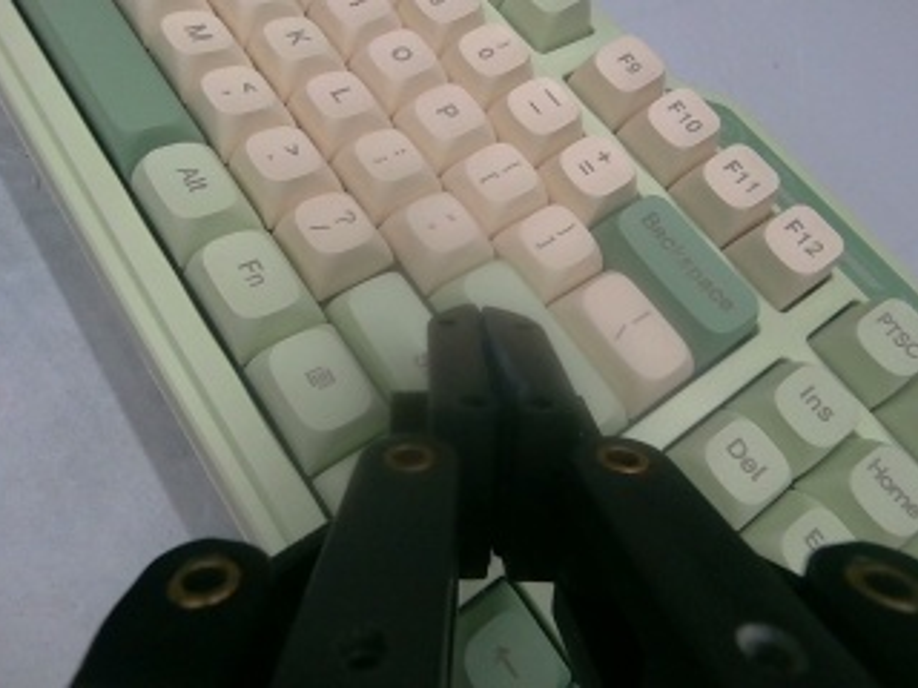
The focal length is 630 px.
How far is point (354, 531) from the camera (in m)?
0.06
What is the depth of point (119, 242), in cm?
11.7
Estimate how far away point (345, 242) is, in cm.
11.6
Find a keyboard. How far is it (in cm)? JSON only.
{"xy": [339, 167], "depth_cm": 12.8}
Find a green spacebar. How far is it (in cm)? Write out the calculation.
Position in the image: (136, 116)
Edge pixels: (73, 92), (144, 49)
Apparent size = √((144 - 73)² + (92 - 49)²) = 83 px
Real size ≈ 1.7 cm
Depth = focal length · real size / apparent size = 630 · 1.7 / 83 = 12.9 cm
